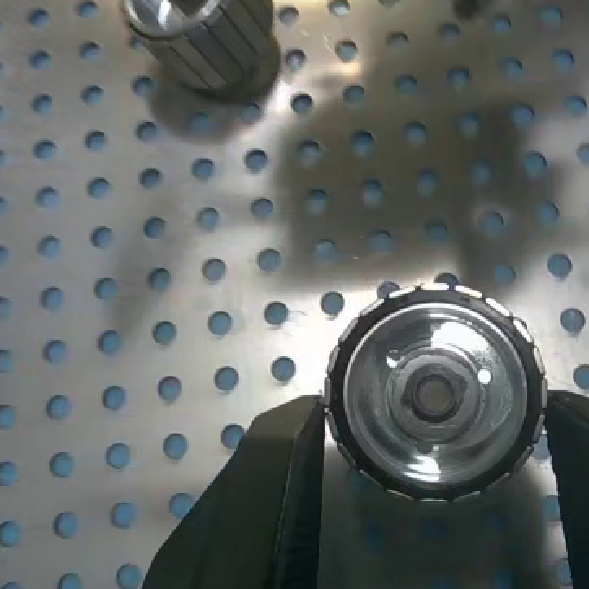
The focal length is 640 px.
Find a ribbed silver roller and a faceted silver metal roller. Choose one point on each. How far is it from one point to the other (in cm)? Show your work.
Ribbed silver roller: pixel (204, 18), depth ≈ 16.8 cm
Faceted silver metal roller: pixel (435, 384), depth ≈ 10.7 cm
Gap in the image plane ≈ 11.1 cm
Depth gap = 16.8 − 10.7 = 6.1 cm
Straight-line distance = √(gap in the image plane² + depth gap²) = √(11.1² + 6.1²) = 12.7 cm
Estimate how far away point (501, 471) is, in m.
0.109
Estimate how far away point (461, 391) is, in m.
0.106
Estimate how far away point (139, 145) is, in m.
0.187
